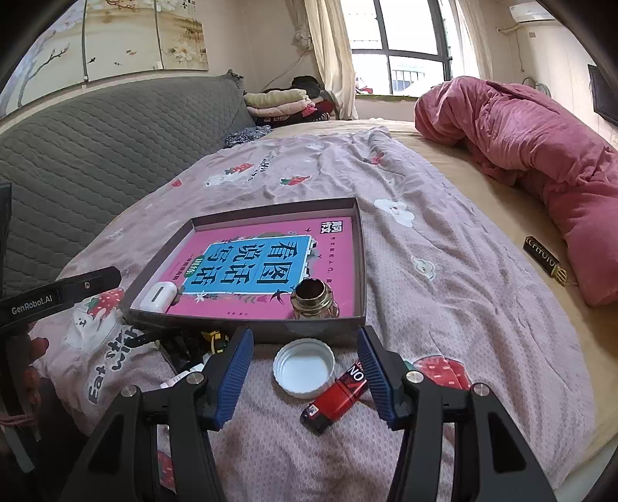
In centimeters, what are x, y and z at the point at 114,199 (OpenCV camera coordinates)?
(-69.3, -25.7, 61.8)

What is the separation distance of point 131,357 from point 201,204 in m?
0.41

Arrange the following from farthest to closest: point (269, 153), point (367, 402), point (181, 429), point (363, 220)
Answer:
point (269, 153) > point (363, 220) > point (367, 402) > point (181, 429)

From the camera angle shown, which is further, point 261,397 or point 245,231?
point 245,231

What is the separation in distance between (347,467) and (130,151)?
43.10 inches

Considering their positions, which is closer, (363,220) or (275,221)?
(363,220)

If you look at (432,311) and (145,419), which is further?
(432,311)

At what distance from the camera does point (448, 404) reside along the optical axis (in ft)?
0.20

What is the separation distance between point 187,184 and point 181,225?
0.32 metres

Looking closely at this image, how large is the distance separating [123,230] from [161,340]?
1.561 feet

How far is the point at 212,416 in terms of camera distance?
0.06 metres

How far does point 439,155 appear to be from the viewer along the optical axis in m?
0.64

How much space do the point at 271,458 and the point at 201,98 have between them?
63.20 inches

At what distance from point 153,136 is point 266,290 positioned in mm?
1020

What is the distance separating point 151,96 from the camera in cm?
70.1

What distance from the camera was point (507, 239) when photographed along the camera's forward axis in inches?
10.80

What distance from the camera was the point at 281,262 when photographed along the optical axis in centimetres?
29.5

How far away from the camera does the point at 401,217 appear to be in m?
0.35

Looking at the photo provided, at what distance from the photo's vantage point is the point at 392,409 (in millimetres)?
65

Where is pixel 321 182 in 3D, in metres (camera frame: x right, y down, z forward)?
(0.033, -0.198, 0.508)

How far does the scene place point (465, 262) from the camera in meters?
0.25

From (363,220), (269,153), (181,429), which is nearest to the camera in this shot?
(181,429)

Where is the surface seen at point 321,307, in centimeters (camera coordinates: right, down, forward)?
(1.2, 3.0, 19.3)
